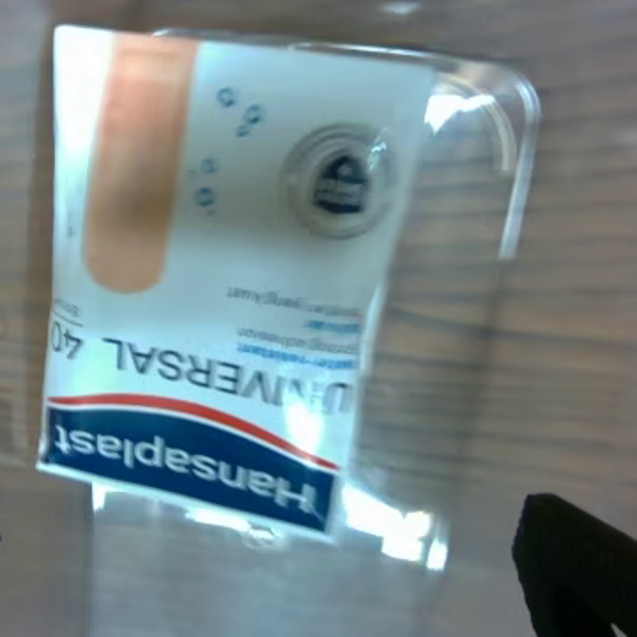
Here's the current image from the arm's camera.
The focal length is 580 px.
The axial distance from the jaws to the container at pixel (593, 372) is 7.0 cm.
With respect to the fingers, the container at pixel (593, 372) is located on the right.
